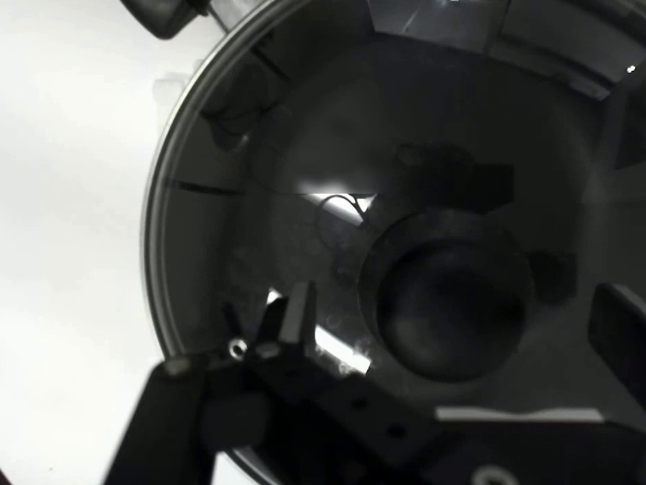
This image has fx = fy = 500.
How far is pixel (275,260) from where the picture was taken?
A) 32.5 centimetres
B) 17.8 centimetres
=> A
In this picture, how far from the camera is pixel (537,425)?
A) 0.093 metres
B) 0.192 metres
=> A
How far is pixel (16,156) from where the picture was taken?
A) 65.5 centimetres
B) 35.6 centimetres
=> B
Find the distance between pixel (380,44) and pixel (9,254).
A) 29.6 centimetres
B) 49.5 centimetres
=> A
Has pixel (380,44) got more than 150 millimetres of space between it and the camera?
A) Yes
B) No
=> A
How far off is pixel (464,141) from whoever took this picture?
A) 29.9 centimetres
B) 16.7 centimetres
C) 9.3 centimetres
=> A
